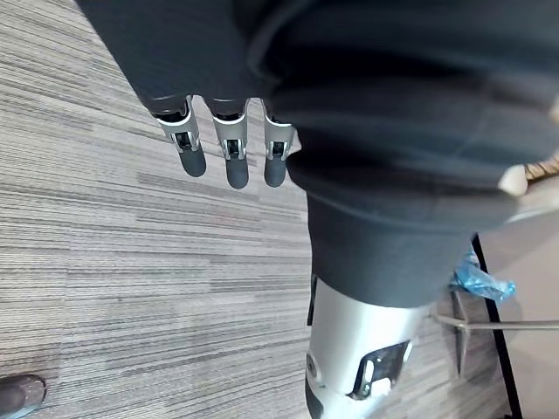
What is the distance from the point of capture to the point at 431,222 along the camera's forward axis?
0.06 metres

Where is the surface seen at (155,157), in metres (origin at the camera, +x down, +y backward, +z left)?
(-0.144, -0.623, 0.307)

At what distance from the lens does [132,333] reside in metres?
0.53

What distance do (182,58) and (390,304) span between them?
90 millimetres

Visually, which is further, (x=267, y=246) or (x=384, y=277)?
(x=267, y=246)

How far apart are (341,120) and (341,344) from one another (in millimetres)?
69

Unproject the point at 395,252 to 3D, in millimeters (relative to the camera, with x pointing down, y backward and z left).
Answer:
(9, -69, -29)

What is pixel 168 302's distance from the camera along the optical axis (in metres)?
0.57

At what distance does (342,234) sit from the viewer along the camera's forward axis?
0.07 m

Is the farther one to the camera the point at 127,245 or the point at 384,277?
the point at 127,245

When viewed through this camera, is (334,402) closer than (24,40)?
Yes

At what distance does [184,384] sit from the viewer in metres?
0.56

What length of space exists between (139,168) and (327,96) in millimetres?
639

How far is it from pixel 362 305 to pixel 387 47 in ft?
0.22

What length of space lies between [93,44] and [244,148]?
68.1 centimetres

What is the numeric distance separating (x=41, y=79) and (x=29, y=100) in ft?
0.17

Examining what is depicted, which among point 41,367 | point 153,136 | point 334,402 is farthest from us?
point 153,136

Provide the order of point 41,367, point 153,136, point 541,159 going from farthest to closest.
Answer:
point 153,136, point 41,367, point 541,159

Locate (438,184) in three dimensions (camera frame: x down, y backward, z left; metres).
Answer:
(-0.008, -0.061, -0.035)

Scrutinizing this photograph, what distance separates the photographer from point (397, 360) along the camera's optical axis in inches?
3.68

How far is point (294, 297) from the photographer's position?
2.524ft

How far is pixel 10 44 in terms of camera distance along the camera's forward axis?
19.72 inches

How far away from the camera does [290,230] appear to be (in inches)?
32.20
